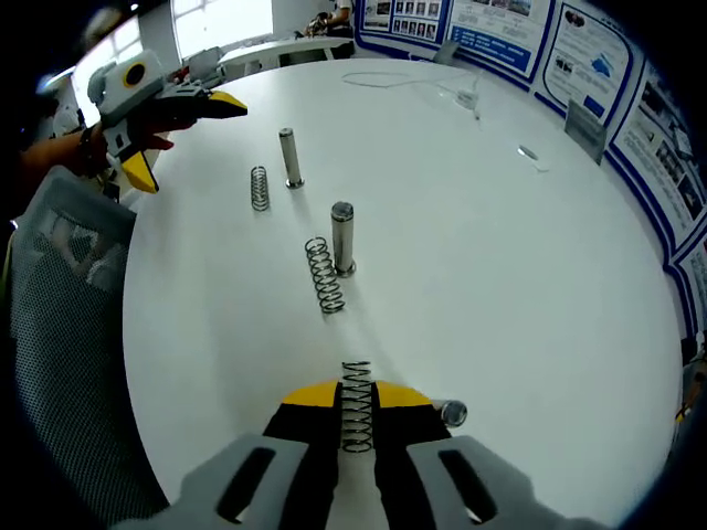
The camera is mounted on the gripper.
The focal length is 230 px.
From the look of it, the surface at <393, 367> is 13.3cm from the camera.
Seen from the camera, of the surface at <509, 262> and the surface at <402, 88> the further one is the surface at <402, 88>.
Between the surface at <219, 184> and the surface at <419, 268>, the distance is 21.7cm.
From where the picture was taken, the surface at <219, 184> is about 20.5cm away.
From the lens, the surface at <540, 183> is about 24.5cm away.
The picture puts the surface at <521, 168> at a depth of 25.6cm.
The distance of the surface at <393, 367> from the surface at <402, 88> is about 51.3cm.
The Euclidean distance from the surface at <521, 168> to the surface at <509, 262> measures 20.0cm.
